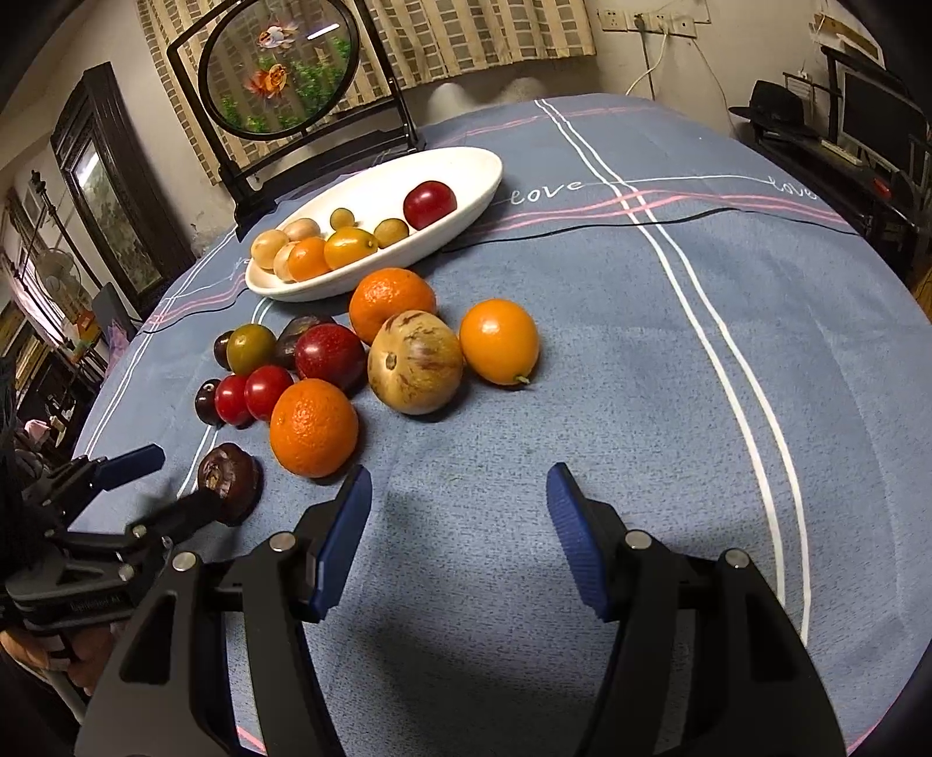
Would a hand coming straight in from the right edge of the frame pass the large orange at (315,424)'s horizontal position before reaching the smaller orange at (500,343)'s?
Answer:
no
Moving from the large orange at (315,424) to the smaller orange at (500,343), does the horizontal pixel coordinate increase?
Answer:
yes
